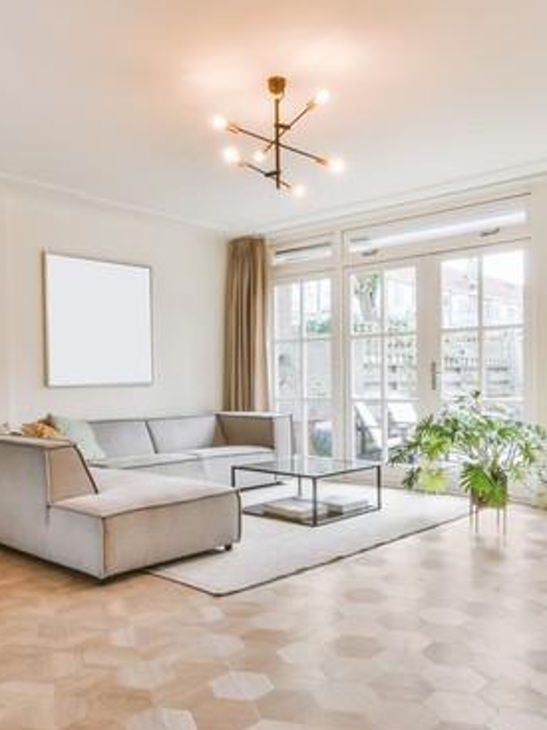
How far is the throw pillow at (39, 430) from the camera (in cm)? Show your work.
Edge pixels: (20, 431), (64, 435)
Actual size ≈ 32.5 cm
Size in pixels = √((64 - 20)² + (435 - 431)²) = 44 px
Focal length ≈ 640 px
Depth = focal length × actual size / size in pixels = 640 × 32.5 / 44 = 472.7 cm
